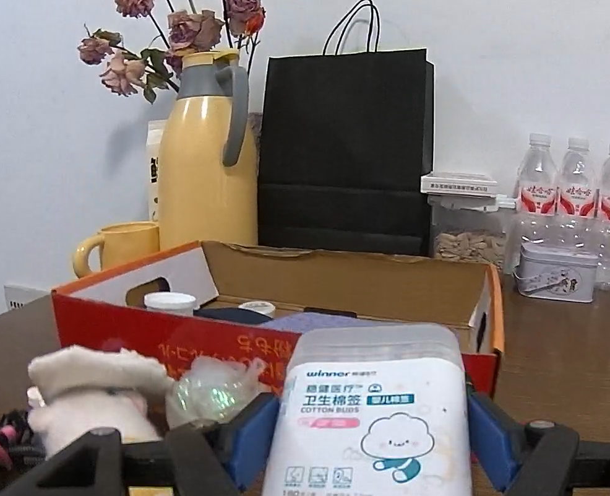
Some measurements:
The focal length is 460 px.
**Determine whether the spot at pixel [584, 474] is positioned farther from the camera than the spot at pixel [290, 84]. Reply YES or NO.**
NO

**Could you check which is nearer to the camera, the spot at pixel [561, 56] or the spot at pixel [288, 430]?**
the spot at pixel [288, 430]

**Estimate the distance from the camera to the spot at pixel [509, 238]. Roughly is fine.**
569 millimetres

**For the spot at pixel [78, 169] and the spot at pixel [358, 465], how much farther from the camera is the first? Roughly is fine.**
908 millimetres

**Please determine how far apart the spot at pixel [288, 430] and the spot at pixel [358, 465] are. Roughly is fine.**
23 millimetres

